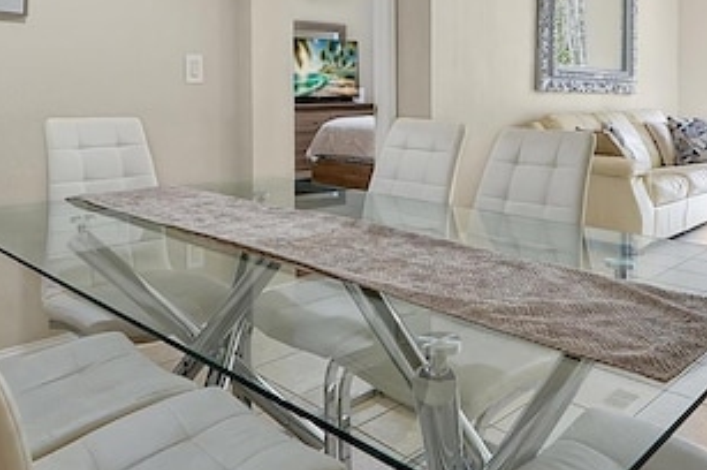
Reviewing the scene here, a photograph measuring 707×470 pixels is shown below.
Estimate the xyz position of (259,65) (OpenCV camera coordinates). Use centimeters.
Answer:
(-42, -78, 320)

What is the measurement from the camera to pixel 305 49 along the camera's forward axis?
24.4 feet

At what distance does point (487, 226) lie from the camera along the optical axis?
6.60 feet

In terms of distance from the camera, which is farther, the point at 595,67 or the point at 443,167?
the point at 595,67

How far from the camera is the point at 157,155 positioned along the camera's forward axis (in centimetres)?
308

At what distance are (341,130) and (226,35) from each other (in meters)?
2.87

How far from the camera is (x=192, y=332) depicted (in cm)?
148

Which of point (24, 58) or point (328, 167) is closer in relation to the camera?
point (24, 58)

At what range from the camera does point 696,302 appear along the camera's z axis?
1.30 metres

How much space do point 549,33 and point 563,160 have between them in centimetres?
293

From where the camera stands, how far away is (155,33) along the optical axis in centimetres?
299

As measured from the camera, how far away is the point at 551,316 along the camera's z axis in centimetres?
122

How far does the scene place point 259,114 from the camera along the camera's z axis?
3.24 metres

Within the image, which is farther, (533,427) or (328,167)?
(328,167)

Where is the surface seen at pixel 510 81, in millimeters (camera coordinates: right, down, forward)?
(1092, -1066, 4693)

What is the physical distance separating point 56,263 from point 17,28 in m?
1.31

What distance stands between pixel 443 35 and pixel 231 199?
2107mm

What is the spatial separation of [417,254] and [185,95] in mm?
1826

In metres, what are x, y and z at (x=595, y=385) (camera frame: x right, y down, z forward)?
(0.37, 0.23, 1.05)

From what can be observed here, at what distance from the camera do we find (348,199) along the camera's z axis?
2.52 meters

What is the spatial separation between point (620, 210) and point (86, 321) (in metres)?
3.42

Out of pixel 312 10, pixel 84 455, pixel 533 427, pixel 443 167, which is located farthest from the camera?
pixel 312 10

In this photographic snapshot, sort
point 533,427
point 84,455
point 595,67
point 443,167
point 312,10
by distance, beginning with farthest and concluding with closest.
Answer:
point 312,10 → point 595,67 → point 443,167 → point 84,455 → point 533,427
